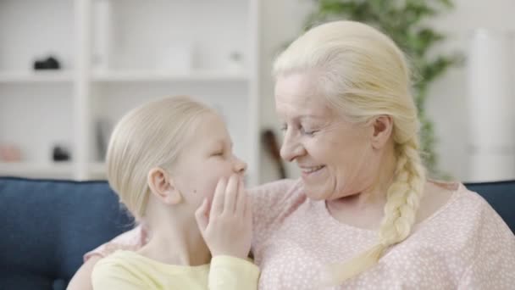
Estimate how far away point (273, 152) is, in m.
4.293
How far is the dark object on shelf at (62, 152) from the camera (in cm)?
434.4
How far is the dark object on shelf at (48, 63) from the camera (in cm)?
425.0
